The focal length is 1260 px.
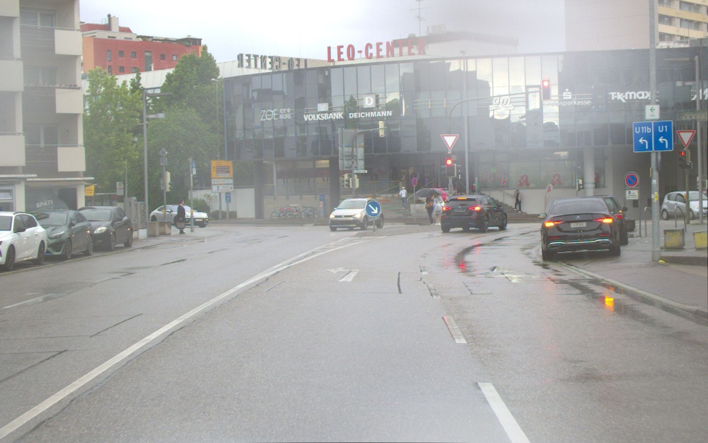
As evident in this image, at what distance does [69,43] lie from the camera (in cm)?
5984

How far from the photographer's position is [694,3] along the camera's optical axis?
26.0 metres

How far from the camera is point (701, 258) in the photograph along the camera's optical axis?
2623 centimetres

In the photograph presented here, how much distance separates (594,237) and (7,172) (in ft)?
84.2

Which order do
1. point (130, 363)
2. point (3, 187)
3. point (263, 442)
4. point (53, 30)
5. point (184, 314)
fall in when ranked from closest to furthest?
point (263, 442), point (130, 363), point (184, 314), point (3, 187), point (53, 30)

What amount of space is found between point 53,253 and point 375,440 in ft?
90.3

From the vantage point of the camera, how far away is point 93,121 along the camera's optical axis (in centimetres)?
6120

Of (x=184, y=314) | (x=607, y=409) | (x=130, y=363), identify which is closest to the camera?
(x=607, y=409)

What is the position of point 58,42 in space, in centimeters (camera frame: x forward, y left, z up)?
(5925, 1374, 811)

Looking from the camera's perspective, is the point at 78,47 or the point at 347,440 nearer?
the point at 347,440

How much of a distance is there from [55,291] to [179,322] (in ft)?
26.8

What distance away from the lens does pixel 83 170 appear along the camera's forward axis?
60.9 m

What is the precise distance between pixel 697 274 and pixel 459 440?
16331 mm

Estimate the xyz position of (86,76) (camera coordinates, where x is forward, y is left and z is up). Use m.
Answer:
(61.09, 12.84, 6.76)

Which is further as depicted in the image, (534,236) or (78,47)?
(78,47)

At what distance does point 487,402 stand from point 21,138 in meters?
40.1

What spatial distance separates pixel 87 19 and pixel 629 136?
1564 inches

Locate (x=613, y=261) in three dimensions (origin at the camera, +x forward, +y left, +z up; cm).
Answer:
(2781, -577, -98)

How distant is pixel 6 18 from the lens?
4814 cm

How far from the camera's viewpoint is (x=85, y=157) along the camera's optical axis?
198ft

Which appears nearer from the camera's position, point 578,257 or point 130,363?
point 130,363

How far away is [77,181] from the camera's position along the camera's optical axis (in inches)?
2345

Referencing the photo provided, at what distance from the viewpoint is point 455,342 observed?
13276 millimetres
